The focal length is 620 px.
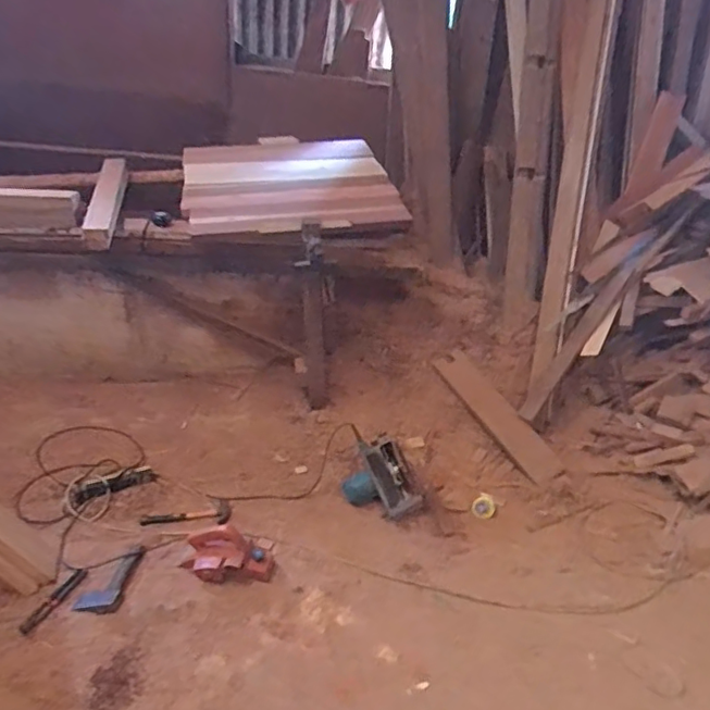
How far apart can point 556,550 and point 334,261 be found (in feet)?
4.027

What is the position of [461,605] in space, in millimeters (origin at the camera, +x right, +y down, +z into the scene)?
(323, 750, 1826)

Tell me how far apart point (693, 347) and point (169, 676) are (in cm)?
217.0

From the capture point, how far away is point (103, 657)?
1641 millimetres

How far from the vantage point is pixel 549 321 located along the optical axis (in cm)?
253.7

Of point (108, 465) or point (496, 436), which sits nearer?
point (108, 465)

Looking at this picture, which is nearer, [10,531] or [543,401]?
[10,531]

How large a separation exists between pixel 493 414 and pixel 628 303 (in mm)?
706

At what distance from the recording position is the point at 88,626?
1.699 metres

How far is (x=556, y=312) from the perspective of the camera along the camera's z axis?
2533 millimetres

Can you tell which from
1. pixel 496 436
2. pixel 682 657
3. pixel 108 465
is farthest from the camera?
pixel 496 436

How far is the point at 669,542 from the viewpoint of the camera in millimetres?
2061

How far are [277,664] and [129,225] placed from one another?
1.512 m

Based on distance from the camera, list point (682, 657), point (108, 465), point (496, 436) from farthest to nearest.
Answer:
1. point (496, 436)
2. point (108, 465)
3. point (682, 657)

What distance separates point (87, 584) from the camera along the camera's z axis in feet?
5.913

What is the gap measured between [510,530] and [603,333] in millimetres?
884

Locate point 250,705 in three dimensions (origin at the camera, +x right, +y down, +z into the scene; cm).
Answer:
(-25.8, 87.9, 154.2)

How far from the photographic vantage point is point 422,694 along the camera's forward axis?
1.545 meters

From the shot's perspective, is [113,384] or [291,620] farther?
[113,384]

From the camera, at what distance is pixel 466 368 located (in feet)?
8.497

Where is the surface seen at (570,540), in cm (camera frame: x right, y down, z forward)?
(73.2, 63.0, 205.4)

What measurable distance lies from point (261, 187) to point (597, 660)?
6.522ft

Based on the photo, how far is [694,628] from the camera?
182.4 centimetres
